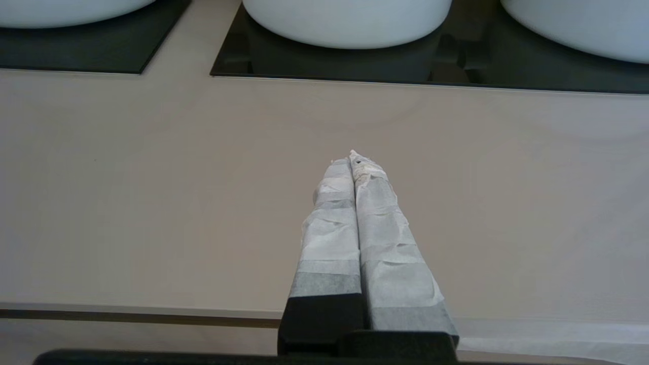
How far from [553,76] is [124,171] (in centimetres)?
47.8

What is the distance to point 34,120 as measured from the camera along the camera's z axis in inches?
13.14

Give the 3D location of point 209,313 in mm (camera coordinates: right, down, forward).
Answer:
(-80, 88, 221)

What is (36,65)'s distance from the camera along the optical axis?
386 millimetres

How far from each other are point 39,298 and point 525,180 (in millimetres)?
394

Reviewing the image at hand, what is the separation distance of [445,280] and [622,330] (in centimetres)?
11.6

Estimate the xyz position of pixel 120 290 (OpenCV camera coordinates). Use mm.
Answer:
(-146, 75, 229)

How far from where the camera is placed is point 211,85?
37.0cm

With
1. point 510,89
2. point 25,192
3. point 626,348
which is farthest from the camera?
point 510,89

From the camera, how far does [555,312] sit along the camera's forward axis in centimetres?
22.2

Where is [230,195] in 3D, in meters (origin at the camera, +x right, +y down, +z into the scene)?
(-0.082, 0.010, 0.279)

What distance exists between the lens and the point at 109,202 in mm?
274

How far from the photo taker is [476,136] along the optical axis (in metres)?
0.325

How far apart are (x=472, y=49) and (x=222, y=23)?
341mm

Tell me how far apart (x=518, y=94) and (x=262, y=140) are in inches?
11.40

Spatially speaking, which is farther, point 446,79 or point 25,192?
point 446,79

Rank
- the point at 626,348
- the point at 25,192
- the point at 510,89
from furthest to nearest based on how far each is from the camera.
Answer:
the point at 510,89 > the point at 25,192 > the point at 626,348

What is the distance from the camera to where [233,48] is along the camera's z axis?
0.413 meters

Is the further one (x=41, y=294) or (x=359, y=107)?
(x=359, y=107)

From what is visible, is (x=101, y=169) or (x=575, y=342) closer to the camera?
(x=575, y=342)

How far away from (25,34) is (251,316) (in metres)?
0.494

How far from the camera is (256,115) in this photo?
341mm

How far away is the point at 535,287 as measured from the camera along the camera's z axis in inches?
9.15
